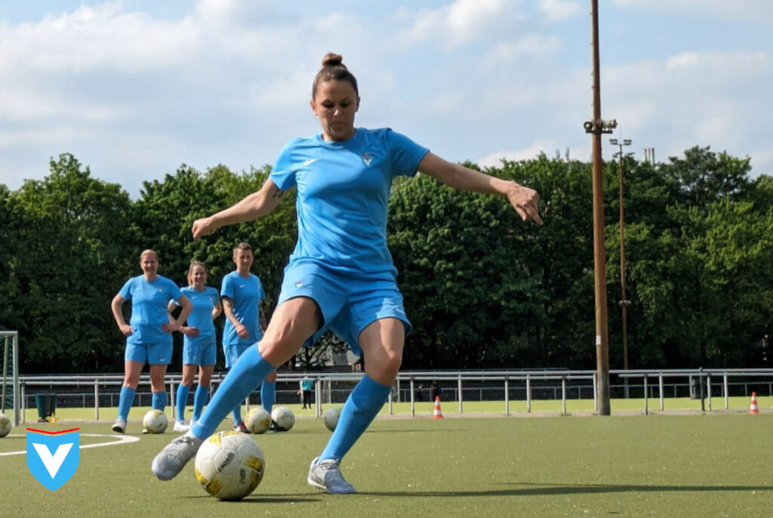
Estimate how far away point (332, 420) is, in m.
16.156
